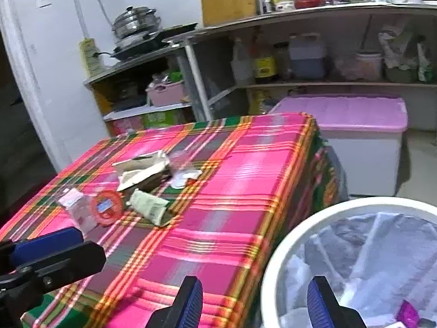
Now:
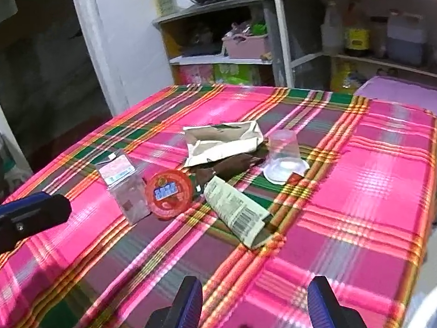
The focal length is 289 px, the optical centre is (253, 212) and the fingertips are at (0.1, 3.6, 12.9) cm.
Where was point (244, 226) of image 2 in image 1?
[154, 213]
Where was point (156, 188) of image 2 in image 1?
[98, 204]
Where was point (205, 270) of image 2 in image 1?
[133, 246]
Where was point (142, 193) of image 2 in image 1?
[89, 210]
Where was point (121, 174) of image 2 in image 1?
[74, 199]
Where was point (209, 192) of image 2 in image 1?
[133, 200]
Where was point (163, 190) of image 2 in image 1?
[103, 205]
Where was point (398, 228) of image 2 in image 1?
[260, 194]
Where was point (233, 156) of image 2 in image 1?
[149, 177]
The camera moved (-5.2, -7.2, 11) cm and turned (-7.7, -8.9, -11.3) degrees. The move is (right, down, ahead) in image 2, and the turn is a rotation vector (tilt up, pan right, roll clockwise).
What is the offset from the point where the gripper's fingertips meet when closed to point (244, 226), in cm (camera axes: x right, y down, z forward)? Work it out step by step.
In image 1: (154, 213)
Lens distortion: small
Corrected for the turn = (154, 213) rotated by (7.7, 8.9, 11.3) degrees = (206, 160)
Disparity in y = 160 - 226 = -66 px
Pixels from centre = 160 - 212 = -52 px
Depth = (focal length * move down - pixels from centre * move ahead) / disparity = (289 * (-7.2) - (-52) * 11) / (-66) = (-2080.8 - (-572)) / (-66) = -1508.8 / (-66) = 22.9 cm
Right of the camera = (x - centre x) * depth / focal length = (244 - 253) * 22.9 / 289 = -0.7 cm
Down from the camera = (y - centre y) * depth / focal length = (226 - 212) * 22.9 / 289 = 1.1 cm
Offset = (right, down, depth) - fingertips = (-0.7, 1.1, 22.9) - (0.1, 3.6, 12.9) = (-0.8, -2.5, 10.0) cm
Between the fingers? no
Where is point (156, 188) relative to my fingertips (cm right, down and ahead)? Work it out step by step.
In image 1: (98, 204)
Lens distortion: too large to triangulate
Depth by eye ≈ 25.8 cm
Right of the camera ≈ -9.0 cm
Down from the camera ≈ -2.2 cm
Offset = (right, down, depth) - fingertips = (-9.0, -2.2, 25.8) - (0.1, 3.6, 12.9) = (-9.1, -5.8, 12.9) cm
Between the fingers? no
